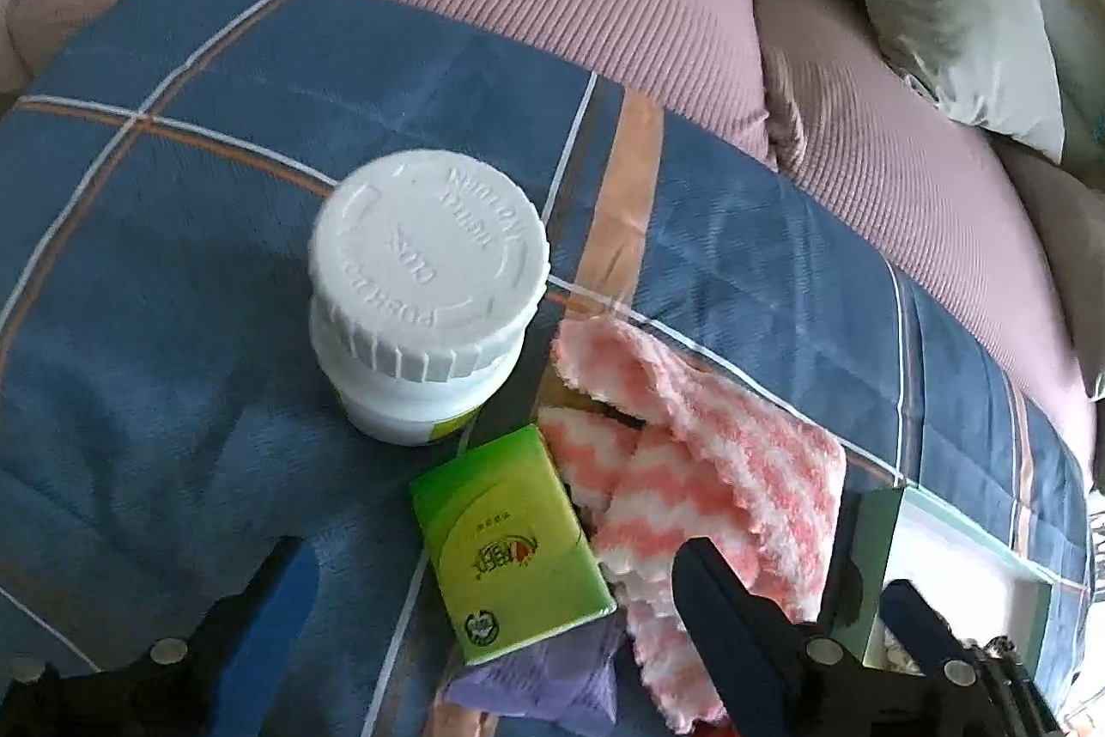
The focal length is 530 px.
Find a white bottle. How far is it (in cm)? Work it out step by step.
Location: (429, 261)
Opposite edges: (312, 297), (541, 297)
Span in pixels = 541 − 312 = 229 px
True span ≈ 4.5 cm
Distance = focal length × true span ÷ span in pixels = 530 × 4.5 ÷ 229 = 10.4 cm
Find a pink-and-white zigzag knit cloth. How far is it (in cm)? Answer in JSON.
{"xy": [725, 466], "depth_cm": 15.0}
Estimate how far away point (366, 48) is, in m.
0.223
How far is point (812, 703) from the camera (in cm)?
6.3
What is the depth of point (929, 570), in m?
0.219
